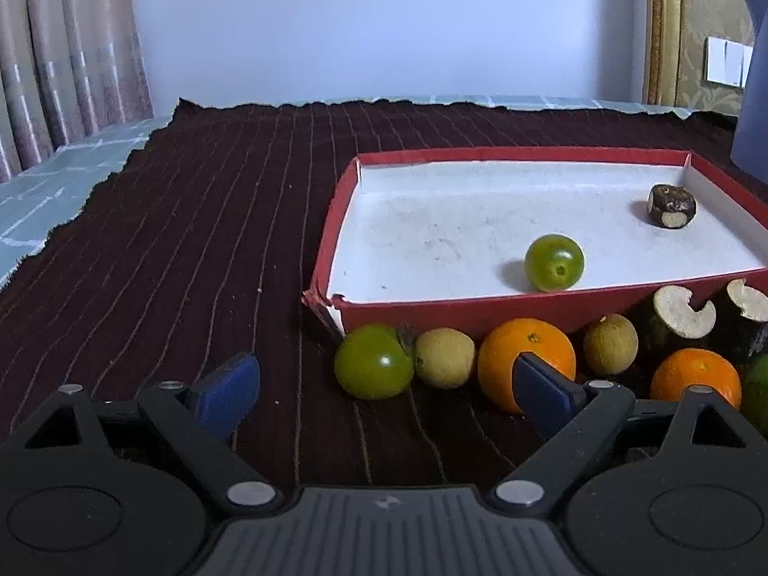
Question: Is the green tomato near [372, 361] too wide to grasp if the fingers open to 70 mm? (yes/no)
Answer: no

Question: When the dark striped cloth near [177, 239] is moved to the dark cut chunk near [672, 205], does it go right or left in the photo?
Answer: right

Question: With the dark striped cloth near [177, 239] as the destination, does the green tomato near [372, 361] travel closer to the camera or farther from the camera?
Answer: farther

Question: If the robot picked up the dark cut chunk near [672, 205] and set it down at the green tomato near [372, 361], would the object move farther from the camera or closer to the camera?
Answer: closer

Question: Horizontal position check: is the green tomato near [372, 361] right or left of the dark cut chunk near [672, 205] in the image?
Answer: left

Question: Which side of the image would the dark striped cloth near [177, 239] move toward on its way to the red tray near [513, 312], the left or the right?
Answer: right

